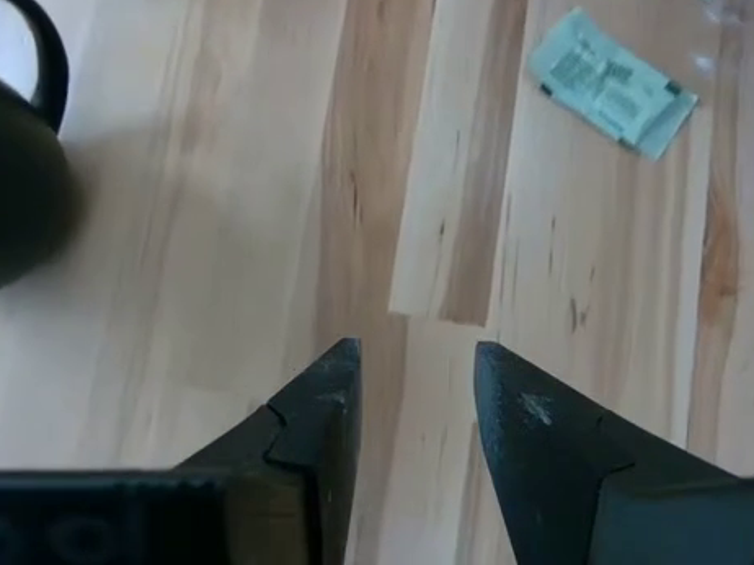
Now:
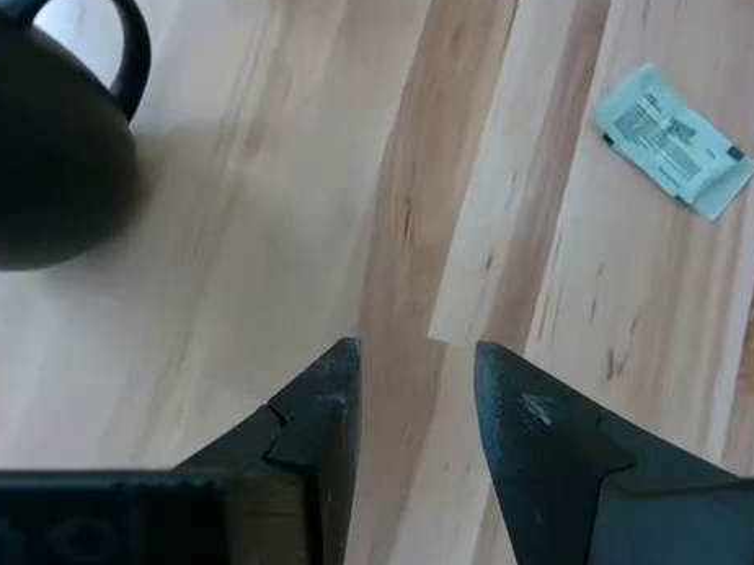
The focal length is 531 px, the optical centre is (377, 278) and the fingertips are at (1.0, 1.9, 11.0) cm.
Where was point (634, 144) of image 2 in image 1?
[573, 92]
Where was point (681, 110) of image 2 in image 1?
[615, 51]
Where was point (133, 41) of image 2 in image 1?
[46, 51]
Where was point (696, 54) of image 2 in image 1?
out of view
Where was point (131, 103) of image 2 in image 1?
[55, 114]
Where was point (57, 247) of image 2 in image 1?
out of view
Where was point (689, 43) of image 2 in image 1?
out of view
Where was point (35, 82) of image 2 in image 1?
out of view
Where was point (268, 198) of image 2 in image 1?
[212, 193]
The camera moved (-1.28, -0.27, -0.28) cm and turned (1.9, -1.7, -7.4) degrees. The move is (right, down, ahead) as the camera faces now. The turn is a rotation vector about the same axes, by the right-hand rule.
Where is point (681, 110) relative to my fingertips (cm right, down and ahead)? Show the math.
Same point in image 1: (615, 51)
Lens distortion: small
With the camera's turn undone = (615, 51) rotated by (-1.9, 1.7, 7.4) degrees = (657, 102)
Disparity in x = 657 - 681 = -24 px
Pixels from centre = 657 - 377 = 280 px
Depth = (focal length * move right - pixels from centre * move ahead) / disparity = (531 * (-1.28) - 280 * (-0.28)) / (-24) = (-679.68 - (-78.4)) / (-24) = -601.28 / (-24) = 25.1 cm
Right of the camera ≈ 14.5 cm
Down from the camera ≈ -8.1 cm
Offset = (right, down, depth) - fingertips = (14.5, -8.1, 25.1) - (1.0, 1.9, 11.0) = (13.5, -10.0, 14.1) cm
Is that point where the fingertips would close? no
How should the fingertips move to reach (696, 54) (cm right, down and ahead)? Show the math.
Same point in image 1: out of view, so can't triangulate
Depth by eye ≈ 25.0 cm
Right of the camera ≈ 15.2 cm
Down from the camera ≈ -10.7 cm
Offset = (right, down, depth) - fingertips = (15.2, -10.7, 25.0) - (1.0, 1.9, 11.0) = (14.2, -12.6, 14.0) cm
Is that point where the fingertips would close? no
